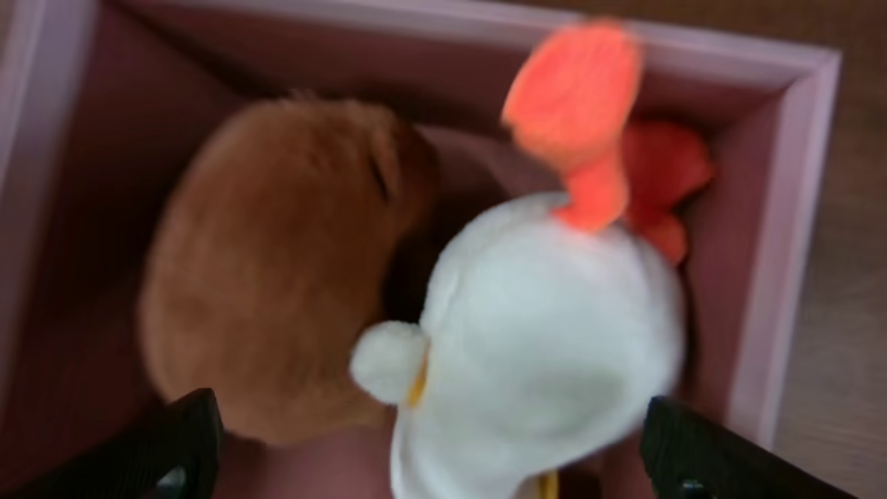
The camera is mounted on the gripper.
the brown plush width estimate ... 6 centimetres
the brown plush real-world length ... 9 centimetres
